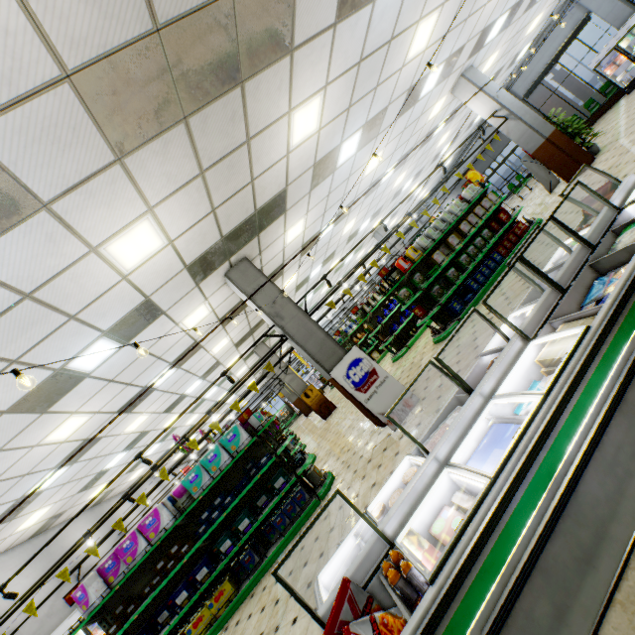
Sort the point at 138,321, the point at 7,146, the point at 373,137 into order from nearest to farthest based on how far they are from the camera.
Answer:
the point at 7,146 < the point at 138,321 < the point at 373,137

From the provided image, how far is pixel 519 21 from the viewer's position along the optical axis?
1120 centimetres

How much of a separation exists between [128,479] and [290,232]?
48.7 feet

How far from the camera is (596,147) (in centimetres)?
1024

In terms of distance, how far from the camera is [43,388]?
17.2 feet

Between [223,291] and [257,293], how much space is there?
1.24m

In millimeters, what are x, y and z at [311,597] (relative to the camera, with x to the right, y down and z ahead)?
(-83, 3590, 4066)

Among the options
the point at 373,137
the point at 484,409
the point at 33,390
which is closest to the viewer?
the point at 484,409

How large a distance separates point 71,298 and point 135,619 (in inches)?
250

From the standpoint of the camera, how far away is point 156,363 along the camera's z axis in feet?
26.5

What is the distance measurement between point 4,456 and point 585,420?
8.50 m

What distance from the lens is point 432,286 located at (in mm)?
8992

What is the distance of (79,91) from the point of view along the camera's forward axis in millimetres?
2723

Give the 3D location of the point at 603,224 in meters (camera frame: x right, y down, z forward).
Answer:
(2.74, -0.89, 3.04)

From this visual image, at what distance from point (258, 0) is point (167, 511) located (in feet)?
26.8

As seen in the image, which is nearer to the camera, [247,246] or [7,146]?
[7,146]

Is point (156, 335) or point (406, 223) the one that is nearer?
point (156, 335)

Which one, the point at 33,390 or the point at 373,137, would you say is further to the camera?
the point at 373,137

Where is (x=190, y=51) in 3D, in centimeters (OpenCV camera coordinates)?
(-128, -268, 319)

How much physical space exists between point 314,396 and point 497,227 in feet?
34.4

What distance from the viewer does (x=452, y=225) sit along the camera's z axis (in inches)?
381

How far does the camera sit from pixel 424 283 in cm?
859

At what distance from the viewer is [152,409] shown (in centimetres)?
1047
